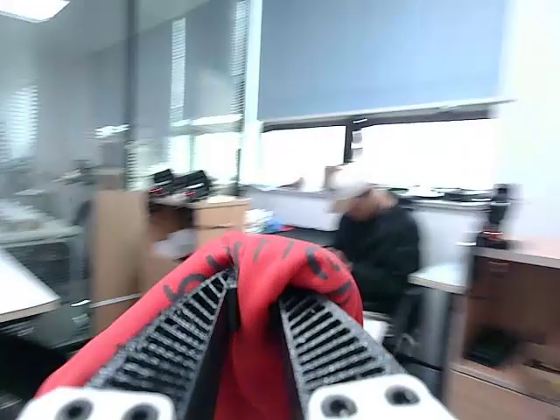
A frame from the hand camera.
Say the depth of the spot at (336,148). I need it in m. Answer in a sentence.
From the viewpoint of this photo, the spot at (336,148) is 2.37 m away.
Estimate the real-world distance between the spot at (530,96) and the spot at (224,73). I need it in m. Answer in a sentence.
A straight line from the spot at (530,96) to the spot at (224,73) would be 1.95 m long.
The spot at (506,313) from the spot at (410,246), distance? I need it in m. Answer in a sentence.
The 3D distance between the spot at (506,313) and the spot at (410,246) comes to 0.38 m.
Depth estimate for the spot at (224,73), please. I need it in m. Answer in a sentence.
The estimated depth of the spot at (224,73) from the camera is 2.91 m.
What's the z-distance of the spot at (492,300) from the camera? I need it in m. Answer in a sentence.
The picture puts the spot at (492,300) at a depth of 1.19 m.
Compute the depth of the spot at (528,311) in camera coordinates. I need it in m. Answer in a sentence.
Measured from the camera, the spot at (528,311) is 1.13 m away.
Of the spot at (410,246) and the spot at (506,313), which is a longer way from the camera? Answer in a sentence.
When the spot at (410,246) and the spot at (506,313) are compared by camera distance, the farther is the spot at (410,246).
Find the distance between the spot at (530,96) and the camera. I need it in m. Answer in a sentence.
The depth at the spot at (530,96) is 1.66 m.
